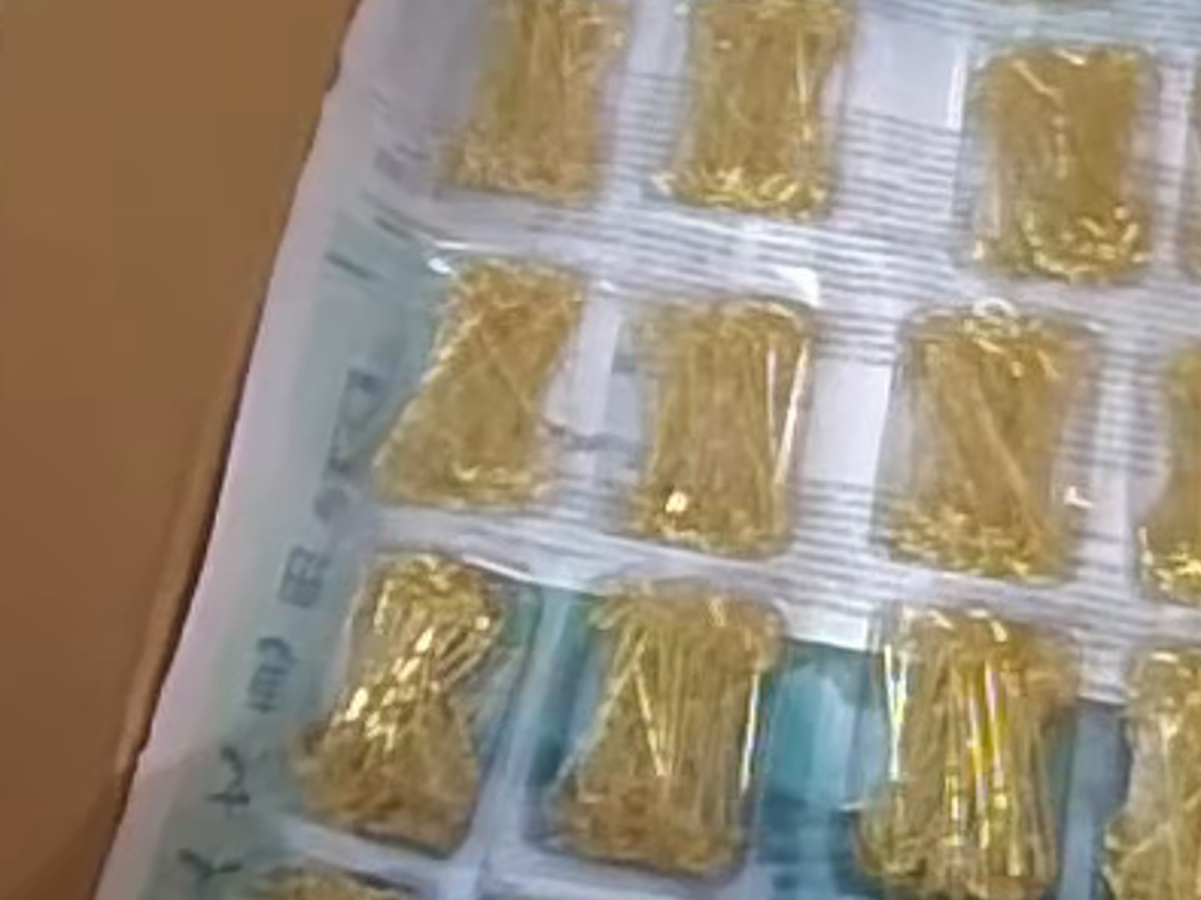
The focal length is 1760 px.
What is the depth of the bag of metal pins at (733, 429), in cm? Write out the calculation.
Endpoints: (735, 298), (707, 553)
Actual size ≈ 7.3 cm
Apparent size = √((735 − 707)² + (553 − 298)²) = 257 px
Distance = focal length × actual size / apparent size = 1760 × 7.3 / 257 = 50.0 cm
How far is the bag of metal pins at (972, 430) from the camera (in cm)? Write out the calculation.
Endpoints: (985, 311), (985, 580)
Actual size ≈ 7.5 cm
Apparent size = 580 − 311 = 269 px
Distance = focal length × actual size / apparent size = 1760 × 7.5 / 269 = 49.1 cm
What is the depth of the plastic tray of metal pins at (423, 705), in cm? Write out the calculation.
Endpoints: (451, 558), (371, 841)
Actual size ≈ 7.9 cm
Apparent size = √((451 − 371)² + (841 − 558)²) = 294 px
Distance = focal length × actual size / apparent size = 1760 × 7.9 / 294 = 47.3 cm
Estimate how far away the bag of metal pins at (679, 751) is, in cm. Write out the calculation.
Endpoints: (695, 584), (633, 872)
Actual size ≈ 7.8 cm
Apparent size = √((695 − 633)² + (872 − 584)²) = 295 px
Distance = focal length × actual size / apparent size = 1760 × 7.8 / 295 = 46.5 cm
